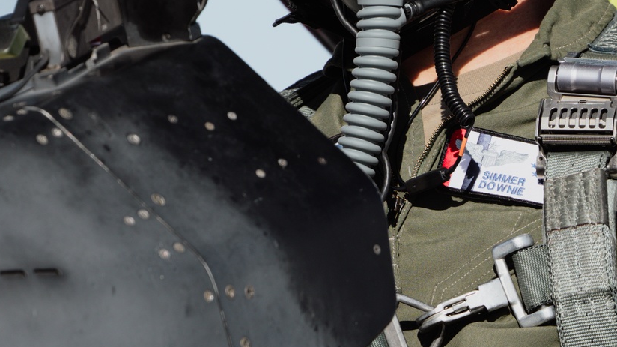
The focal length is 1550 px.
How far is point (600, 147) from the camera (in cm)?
110.0
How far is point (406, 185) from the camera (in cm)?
119.3
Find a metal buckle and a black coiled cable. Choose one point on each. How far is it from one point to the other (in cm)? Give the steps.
Metal buckle: at (490, 294), depth ≈ 112.3 cm
Black coiled cable: at (447, 63), depth ≈ 120.4 cm
Offset across the image ≈ 16.5 cm
Depth offset = 120.4 - 112.3 = 8.1 cm
Total distance = √(offset across the image² + depth offset²) = √(16.5² + 8.1²) = 18.4 cm
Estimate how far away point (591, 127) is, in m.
1.09
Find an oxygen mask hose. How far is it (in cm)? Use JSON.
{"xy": [373, 76], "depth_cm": 109.3}
